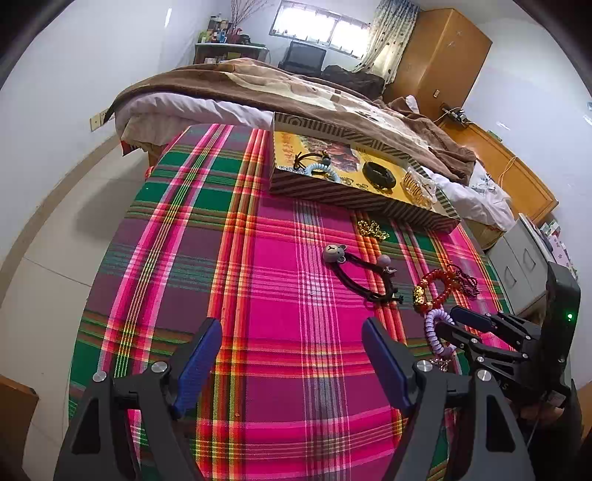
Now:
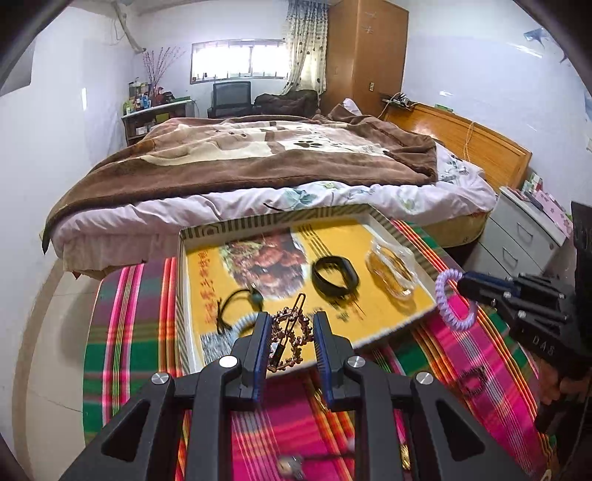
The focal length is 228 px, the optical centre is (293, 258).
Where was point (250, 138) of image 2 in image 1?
[319, 93]
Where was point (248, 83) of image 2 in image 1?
[323, 51]
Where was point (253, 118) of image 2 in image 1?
[322, 81]
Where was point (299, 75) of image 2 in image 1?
[373, 61]
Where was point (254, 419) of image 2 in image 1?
[310, 217]
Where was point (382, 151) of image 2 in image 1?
[427, 147]
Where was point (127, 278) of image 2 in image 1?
[217, 129]
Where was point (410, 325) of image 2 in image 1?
[425, 217]
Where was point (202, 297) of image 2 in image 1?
[284, 151]
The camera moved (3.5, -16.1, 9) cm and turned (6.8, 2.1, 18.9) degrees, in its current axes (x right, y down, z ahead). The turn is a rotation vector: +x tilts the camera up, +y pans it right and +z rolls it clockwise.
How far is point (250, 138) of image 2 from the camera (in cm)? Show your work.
Same point in image 1: (319, 93)
Lens distortion: too large to triangulate
Estimated depth ~ 96.7 cm
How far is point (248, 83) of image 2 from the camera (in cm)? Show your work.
Same point in image 1: (323, 51)
Lens distortion: too large to triangulate
Estimated depth ~ 193.8 cm
